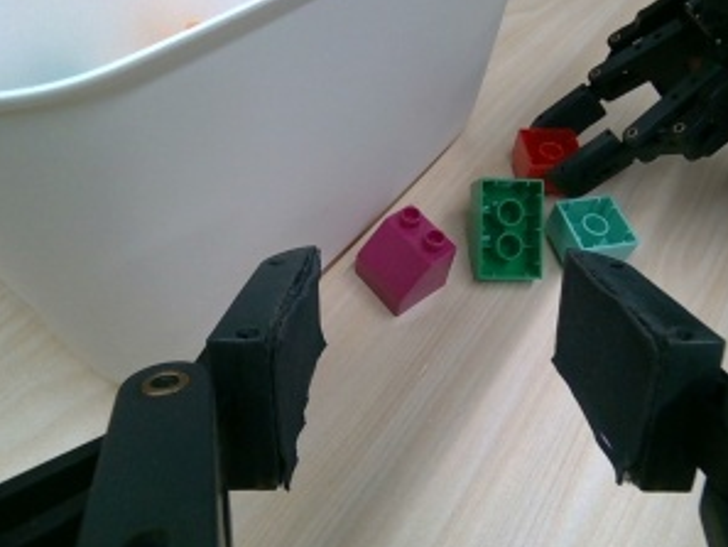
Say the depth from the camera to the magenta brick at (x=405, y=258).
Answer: Roughly 9 inches from the viewpoint.
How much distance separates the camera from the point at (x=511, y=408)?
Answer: Roughly 9 inches.
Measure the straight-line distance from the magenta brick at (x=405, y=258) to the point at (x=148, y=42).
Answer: About 8 inches.
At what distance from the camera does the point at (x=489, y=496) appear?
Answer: Its depth is about 8 inches.
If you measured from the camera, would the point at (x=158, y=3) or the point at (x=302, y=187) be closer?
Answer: The point at (x=302, y=187) is nearer the lens.
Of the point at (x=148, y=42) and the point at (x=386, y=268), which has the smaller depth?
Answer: The point at (x=386, y=268) is closer to the camera.
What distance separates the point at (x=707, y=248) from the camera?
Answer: The point at (x=707, y=248) sits about 11 inches away.
